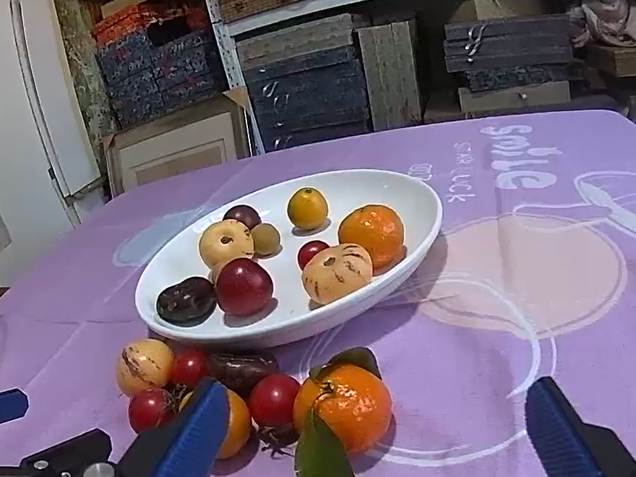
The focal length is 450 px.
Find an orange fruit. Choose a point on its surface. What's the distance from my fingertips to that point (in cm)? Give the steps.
Where the fingertips would meet: pixel (379, 390), depth ≈ 12.9 cm
Orange fruit: pixel (353, 400), depth ≈ 19.1 cm
Ahead = object depth − fingertip depth = 19.1 − 12.9 = 6.2 cm
Right of the fingertips ≈ -1.1 cm
Down from the fingertips ≈ 2.2 cm
Straight-line distance = √(ahead² + right² + down²) = √(6.2² + (-1.1)² + 2.2²) = 6.7 cm
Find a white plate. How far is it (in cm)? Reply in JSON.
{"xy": [284, 322], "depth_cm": 24.3}
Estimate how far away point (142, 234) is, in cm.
54.9
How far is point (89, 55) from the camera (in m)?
1.371
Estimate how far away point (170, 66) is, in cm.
141.0
